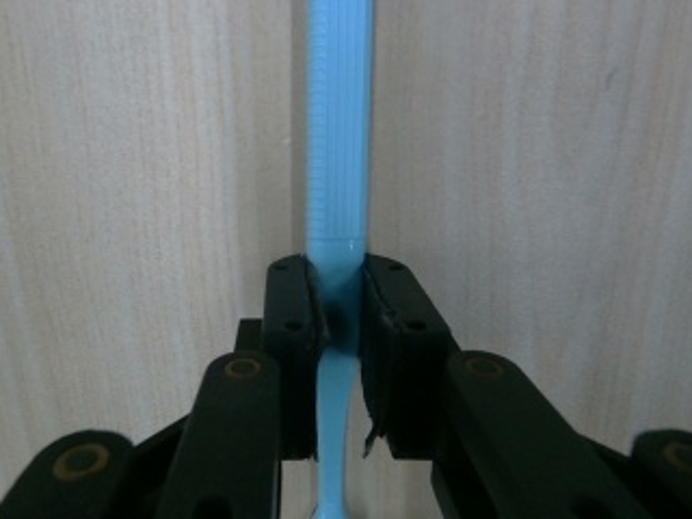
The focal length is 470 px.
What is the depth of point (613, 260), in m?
0.109
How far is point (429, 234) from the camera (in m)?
0.107
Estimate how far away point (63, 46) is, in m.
0.097
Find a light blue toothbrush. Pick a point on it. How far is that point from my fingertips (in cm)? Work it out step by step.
Where the fingertips would meet: pixel (336, 290), depth ≈ 11.4 cm
Light blue toothbrush: pixel (338, 139), depth ≈ 8.6 cm
Forward = object depth - fingertip depth = 8.6 - 11.4 = -2.8 cm
Right of the fingertips ≈ -0.2 cm
Down from the fingertips ≈ -2.9 cm
Straight-line distance = √(forward² + right² + down²) = √((-2.8)² + (-0.2)² + (-2.9)²) = 4.0 cm
